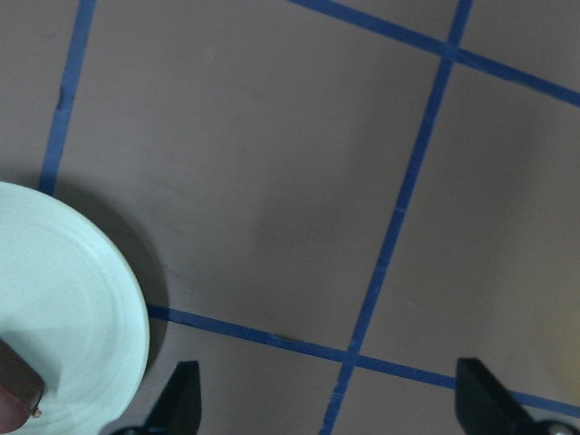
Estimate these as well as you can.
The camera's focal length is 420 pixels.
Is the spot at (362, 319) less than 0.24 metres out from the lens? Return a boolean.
False
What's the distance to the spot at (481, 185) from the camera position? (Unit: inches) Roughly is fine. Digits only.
12
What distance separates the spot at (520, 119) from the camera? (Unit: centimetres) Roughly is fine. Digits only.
29
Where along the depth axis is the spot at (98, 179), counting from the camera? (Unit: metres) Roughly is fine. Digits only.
0.27
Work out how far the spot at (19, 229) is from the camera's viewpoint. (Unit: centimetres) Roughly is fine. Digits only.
27
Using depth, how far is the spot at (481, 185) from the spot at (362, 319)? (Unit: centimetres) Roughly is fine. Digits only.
13
